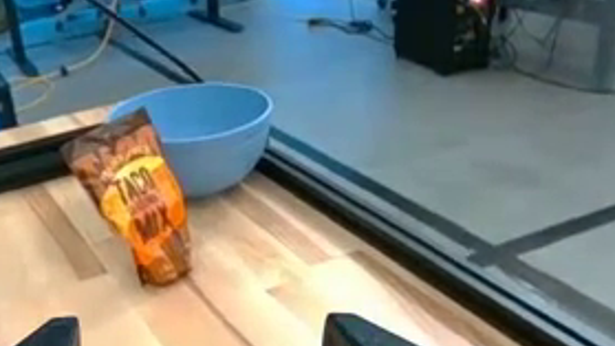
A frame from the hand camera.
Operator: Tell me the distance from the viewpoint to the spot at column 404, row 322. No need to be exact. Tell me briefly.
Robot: Roughly 0.5 m from the viewpoint.
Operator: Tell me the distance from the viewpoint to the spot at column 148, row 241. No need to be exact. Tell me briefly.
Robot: Roughly 0.5 m from the viewpoint.
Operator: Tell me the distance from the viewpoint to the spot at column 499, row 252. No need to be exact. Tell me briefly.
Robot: Roughly 2.2 m from the viewpoint.
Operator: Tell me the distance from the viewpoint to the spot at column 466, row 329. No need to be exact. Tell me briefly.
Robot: Roughly 0.5 m from the viewpoint.
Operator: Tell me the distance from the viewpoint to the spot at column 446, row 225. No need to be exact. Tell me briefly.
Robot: Roughly 2.4 m from the viewpoint.
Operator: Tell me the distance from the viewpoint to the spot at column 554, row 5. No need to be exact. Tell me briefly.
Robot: Roughly 3.4 m from the viewpoint.
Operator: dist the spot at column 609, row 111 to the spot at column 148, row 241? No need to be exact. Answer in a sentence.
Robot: That's roughly 3.0 m.
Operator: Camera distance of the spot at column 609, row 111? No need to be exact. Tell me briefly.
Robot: Approximately 3.2 m.
